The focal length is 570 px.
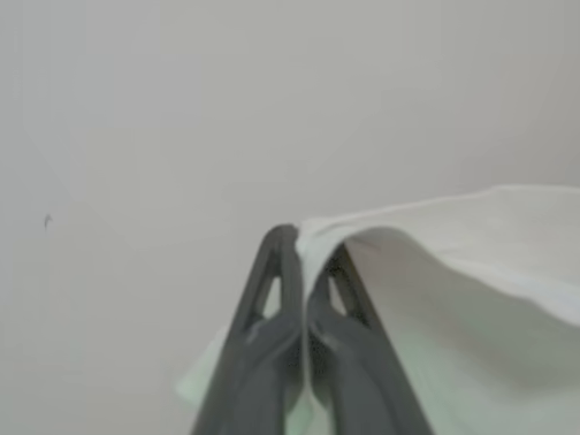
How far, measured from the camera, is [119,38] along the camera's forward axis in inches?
14.20

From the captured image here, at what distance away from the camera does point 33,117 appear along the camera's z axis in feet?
1.214

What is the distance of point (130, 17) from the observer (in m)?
0.356

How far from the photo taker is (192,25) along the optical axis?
0.367 meters

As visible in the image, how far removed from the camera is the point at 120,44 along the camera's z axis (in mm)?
363
